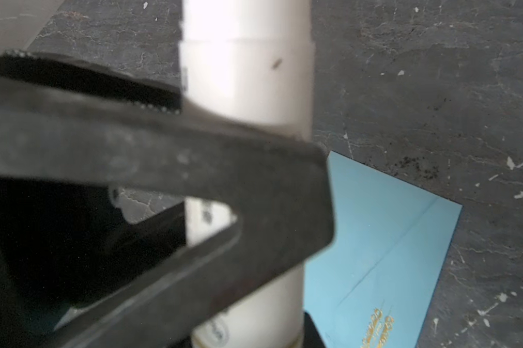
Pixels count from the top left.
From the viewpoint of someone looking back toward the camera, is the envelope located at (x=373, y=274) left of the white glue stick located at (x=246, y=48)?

yes

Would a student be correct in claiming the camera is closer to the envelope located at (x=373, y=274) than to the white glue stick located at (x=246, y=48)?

no

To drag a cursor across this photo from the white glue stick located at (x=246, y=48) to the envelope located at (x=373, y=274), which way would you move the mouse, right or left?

right

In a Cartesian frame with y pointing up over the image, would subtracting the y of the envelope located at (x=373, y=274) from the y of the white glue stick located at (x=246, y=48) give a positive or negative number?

positive

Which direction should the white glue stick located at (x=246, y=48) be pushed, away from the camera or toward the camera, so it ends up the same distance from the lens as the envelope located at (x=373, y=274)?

away from the camera

